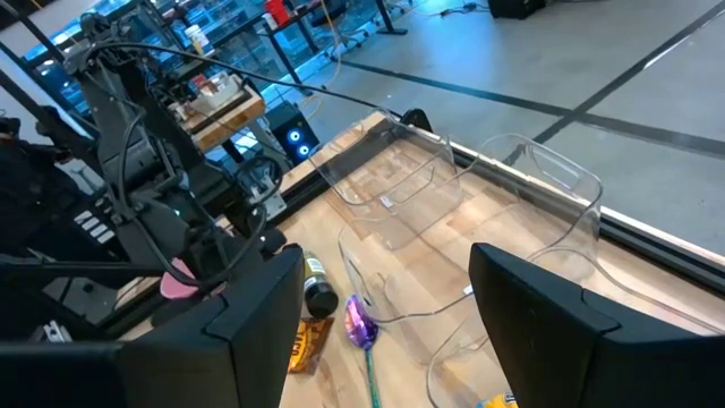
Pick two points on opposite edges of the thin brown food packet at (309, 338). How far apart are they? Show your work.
Actual size ≈ 6.9 cm
Endpoints: (298, 372), (317, 319)
Apparent size = √((317 - 298)² + (372 - 319)²) = 56 px
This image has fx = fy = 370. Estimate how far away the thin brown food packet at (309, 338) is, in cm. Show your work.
Distance = focal length · actual size / apparent size = 370 · 6.9 / 56 = 45.6 cm
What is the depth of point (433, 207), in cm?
57.6
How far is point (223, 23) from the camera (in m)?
3.752
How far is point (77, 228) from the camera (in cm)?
170.3
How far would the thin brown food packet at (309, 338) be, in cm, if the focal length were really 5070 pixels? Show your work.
Distance = focal length · actual size / apparent size = 5070 · 6.9 / 56 = 624.7 cm
